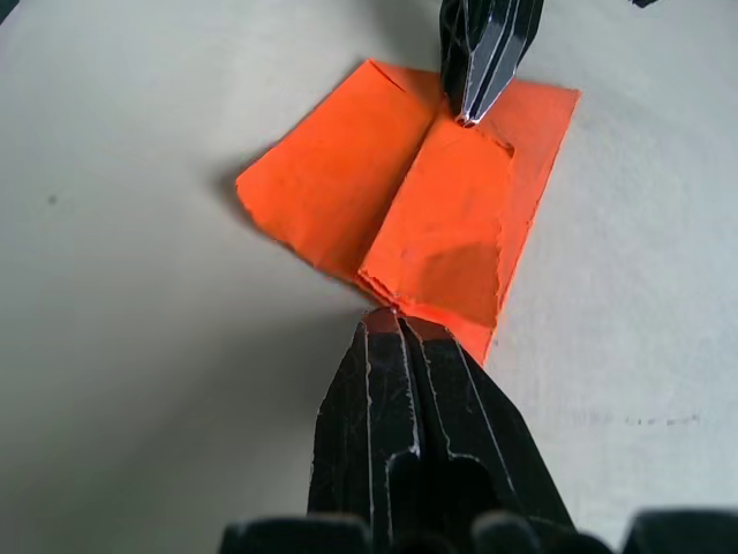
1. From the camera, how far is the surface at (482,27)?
5.5 inches
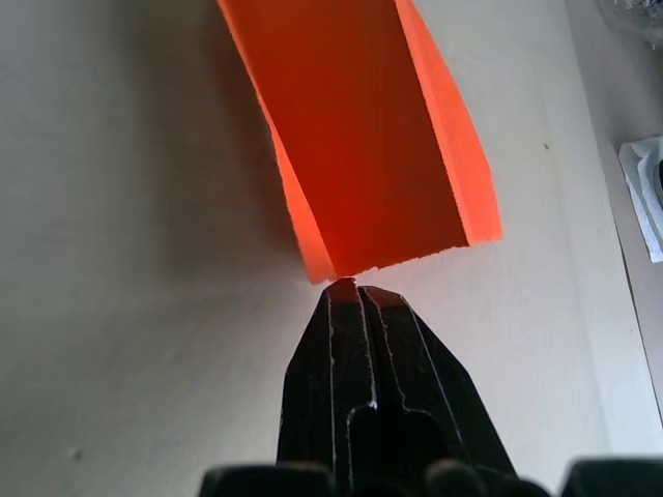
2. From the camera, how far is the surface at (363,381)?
2.4 inches
